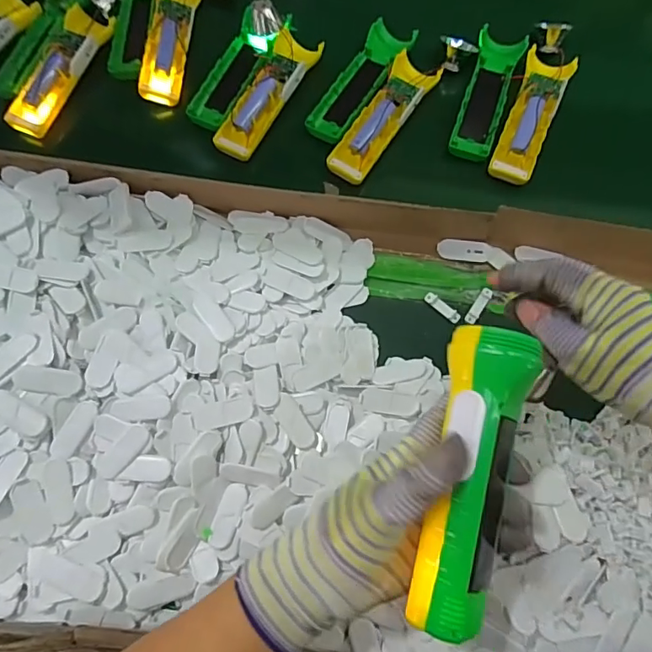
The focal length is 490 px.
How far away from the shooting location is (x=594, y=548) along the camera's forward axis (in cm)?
36.8

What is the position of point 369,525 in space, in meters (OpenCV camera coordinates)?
(0.022, 0.100, 0.246)

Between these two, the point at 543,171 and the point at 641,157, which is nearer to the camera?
the point at 641,157

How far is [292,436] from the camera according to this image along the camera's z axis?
39.7 cm

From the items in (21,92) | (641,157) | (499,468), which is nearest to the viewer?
(499,468)

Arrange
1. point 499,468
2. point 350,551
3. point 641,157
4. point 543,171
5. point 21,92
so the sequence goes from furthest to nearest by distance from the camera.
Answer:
point 543,171 → point 641,157 → point 21,92 → point 499,468 → point 350,551

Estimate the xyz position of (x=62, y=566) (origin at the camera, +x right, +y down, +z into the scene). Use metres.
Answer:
(-0.196, 0.179, 0.366)

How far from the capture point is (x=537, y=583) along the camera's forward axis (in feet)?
1.175

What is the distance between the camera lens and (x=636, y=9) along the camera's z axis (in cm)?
75.4

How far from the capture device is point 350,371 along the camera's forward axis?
0.426 m

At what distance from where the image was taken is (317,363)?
0.423 meters

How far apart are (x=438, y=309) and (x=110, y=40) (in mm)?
473

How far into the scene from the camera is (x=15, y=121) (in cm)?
52.3

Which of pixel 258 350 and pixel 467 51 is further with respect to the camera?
pixel 467 51

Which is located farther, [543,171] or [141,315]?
[543,171]

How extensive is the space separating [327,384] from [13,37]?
20.91 inches

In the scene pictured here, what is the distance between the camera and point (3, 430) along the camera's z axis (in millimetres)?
379

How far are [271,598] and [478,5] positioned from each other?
3.060ft

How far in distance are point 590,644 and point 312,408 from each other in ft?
0.853

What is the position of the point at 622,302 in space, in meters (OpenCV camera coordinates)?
(0.175, -0.014, 0.291)

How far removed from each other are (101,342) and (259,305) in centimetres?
13.3

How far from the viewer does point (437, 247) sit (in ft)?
1.553

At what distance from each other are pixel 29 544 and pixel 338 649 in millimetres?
244
